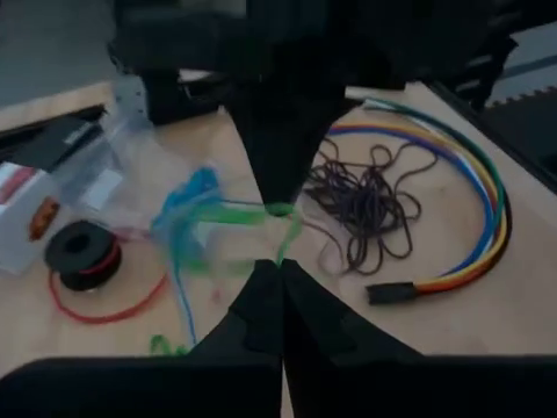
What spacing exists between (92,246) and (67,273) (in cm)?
3.3

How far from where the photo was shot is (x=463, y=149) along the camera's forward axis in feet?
1.474

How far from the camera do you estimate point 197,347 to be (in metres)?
0.061

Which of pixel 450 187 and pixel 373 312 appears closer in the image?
pixel 373 312

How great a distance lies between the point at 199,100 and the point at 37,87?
7.199 feet

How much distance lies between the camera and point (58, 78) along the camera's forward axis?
2211mm

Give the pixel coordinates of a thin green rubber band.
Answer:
(245,214)

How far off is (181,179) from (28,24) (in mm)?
3393

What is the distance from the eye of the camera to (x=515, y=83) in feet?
5.997

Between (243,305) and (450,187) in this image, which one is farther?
(450,187)

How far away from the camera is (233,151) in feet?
1.595

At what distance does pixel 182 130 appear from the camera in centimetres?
52.7

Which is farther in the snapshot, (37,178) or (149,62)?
(37,178)

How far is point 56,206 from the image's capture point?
15.72 inches

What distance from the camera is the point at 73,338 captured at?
1.069 feet

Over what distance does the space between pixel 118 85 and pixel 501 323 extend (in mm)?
581

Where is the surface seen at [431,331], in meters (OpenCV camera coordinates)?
(0.123, 0.099, 0.313)

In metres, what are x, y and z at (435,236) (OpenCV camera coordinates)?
(0.152, 0.027, 0.377)
